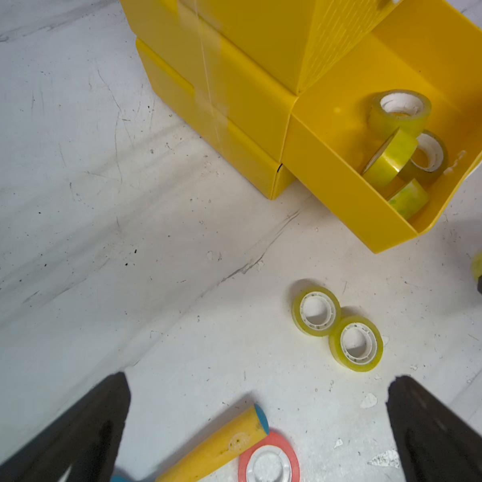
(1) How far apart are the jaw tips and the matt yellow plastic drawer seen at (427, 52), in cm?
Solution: 32.1 centimeters
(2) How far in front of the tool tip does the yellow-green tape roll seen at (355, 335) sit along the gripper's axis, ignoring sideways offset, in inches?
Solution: 5.7 inches
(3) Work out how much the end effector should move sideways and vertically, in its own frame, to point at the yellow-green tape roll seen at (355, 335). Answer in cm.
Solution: right 9.7 centimeters, down 12.4 centimeters
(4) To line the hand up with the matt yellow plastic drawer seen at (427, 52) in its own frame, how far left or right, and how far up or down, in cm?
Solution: right 16.2 centimeters, up 11.9 centimeters
